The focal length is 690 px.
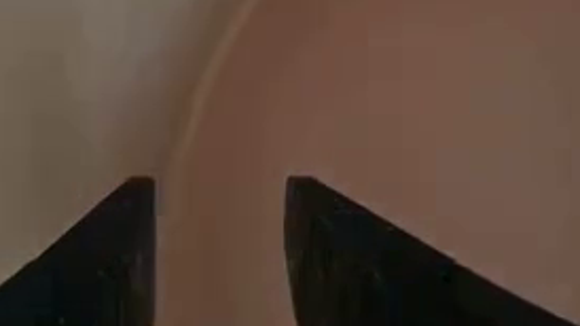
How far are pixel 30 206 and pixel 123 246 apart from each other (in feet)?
0.236

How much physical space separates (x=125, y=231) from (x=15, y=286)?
1.8 centimetres

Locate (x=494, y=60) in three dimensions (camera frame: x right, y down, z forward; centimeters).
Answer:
(5.2, -2.7, 18.9)

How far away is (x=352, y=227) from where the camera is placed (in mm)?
90

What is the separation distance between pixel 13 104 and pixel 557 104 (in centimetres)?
14.4

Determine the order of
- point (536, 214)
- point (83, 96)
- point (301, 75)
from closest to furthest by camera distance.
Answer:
point (83, 96) → point (301, 75) → point (536, 214)

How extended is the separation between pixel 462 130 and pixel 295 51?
52mm

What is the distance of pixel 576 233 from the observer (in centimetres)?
20.8

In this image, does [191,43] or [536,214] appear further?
[536,214]

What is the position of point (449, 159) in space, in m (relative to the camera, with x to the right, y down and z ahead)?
(0.040, -0.001, 0.186)

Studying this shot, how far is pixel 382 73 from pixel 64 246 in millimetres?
112

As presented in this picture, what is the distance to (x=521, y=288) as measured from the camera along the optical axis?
20.0 centimetres

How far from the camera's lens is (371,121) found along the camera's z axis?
17.4cm

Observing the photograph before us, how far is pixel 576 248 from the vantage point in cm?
20.8

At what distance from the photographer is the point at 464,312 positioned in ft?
0.229

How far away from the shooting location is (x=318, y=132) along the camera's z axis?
0.168m

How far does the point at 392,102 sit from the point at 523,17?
4.5cm

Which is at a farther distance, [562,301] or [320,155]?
[562,301]

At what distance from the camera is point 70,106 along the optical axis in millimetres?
142

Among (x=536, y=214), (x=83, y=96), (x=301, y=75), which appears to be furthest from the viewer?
(x=536, y=214)

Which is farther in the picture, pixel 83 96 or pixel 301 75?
pixel 301 75

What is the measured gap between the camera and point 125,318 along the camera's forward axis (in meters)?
0.072

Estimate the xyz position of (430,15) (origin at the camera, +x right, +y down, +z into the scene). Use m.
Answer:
(0.035, -0.037, 0.178)
